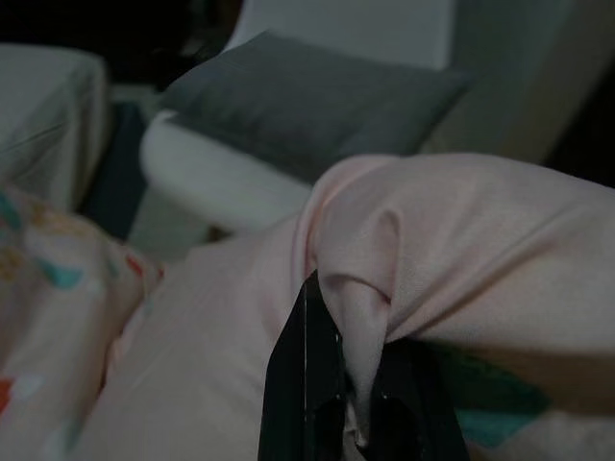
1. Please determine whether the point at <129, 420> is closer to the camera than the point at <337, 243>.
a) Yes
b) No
b
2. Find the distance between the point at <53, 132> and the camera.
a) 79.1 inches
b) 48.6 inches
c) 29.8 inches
c
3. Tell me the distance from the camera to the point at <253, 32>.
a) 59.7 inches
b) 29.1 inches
b
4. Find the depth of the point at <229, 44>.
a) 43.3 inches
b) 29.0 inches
b
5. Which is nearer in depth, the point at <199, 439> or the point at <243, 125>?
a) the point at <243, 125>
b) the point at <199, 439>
b
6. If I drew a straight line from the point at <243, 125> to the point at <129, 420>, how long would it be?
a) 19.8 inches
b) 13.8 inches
a
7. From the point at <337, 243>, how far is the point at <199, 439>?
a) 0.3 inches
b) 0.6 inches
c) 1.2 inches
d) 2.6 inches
d
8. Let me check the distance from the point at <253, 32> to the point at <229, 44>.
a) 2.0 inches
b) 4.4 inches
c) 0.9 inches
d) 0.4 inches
a
